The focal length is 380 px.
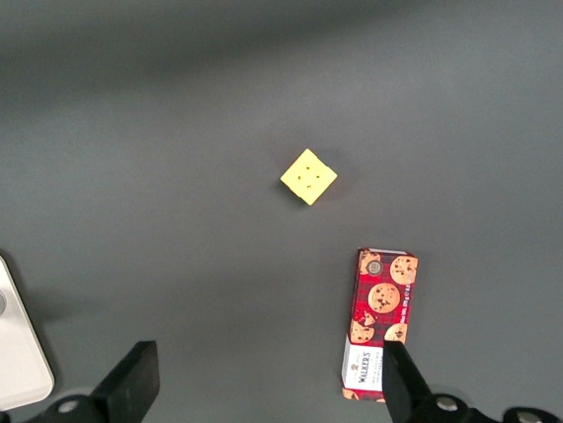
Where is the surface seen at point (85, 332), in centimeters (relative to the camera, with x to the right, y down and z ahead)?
(-31.9, 19.7, 61.9)

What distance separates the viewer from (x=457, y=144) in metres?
0.570

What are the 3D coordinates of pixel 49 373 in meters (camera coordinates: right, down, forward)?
(-0.381, 0.266, 0.625)

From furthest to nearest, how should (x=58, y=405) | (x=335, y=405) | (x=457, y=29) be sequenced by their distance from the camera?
(x=335, y=405)
(x=457, y=29)
(x=58, y=405)

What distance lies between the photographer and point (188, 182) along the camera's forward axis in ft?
1.906

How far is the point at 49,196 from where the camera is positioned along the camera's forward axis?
1.919 ft

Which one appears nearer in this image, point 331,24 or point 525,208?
point 331,24

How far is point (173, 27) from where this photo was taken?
21.54 inches

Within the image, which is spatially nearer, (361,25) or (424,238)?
(361,25)

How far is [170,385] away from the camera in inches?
24.90

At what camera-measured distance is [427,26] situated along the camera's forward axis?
545 mm

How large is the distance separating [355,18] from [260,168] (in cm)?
25.5

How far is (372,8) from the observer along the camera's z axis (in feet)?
1.778

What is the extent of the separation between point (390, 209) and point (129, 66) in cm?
44.0

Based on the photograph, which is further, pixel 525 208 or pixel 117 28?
pixel 525 208

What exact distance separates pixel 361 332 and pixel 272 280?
158mm

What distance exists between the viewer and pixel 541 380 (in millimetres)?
628

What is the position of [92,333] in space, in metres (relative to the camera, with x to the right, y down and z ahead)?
(-0.307, 0.199, 0.619)

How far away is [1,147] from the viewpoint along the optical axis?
0.574 metres

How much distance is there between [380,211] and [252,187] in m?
0.201

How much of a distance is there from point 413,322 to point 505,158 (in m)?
0.295

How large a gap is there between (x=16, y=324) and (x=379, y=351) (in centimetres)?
58.0

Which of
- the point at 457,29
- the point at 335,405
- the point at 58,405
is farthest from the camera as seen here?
the point at 335,405
